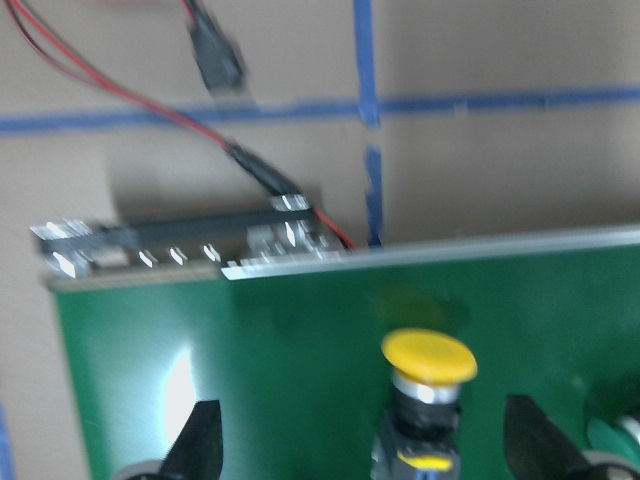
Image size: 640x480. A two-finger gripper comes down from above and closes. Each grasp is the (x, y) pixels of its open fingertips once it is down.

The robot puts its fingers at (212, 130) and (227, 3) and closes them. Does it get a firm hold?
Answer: No

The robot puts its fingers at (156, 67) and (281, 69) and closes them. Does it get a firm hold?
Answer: Yes

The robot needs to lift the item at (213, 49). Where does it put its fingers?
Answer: [[178, 69], [252, 41]]

